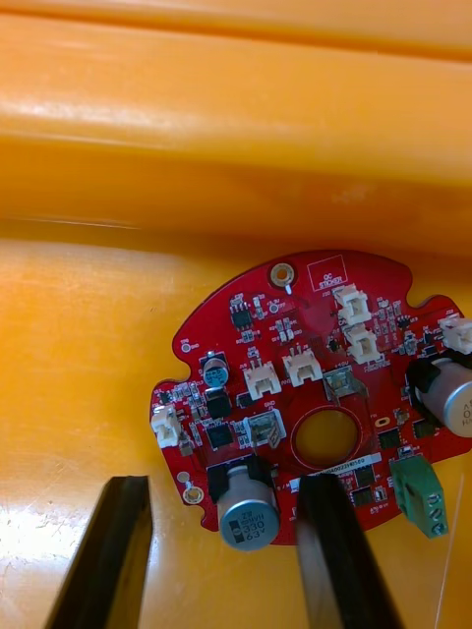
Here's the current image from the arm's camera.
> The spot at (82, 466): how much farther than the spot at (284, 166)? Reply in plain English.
Along the optical axis, the spot at (82, 466) is offset behind the spot at (284, 166) by 6.8 centimetres.
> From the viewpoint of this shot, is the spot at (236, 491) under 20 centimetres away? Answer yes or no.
Yes
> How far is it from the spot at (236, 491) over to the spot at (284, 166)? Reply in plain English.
From the spot at (236, 491) to the spot at (284, 166) it is 8.4 centimetres.
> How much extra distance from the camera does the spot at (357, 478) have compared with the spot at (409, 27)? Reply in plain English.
The depth gap between the spot at (409, 27) and the farther spot at (357, 478) is 7.0 centimetres.
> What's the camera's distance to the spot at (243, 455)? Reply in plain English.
The photo places the spot at (243, 455) at a depth of 11.0 centimetres.
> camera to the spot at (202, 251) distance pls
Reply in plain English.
The camera is separated from the spot at (202, 251) by 11.0 centimetres.
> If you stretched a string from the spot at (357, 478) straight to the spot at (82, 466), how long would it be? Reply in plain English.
Straight-line distance, the spot at (357, 478) to the spot at (82, 466): 8.4 centimetres.
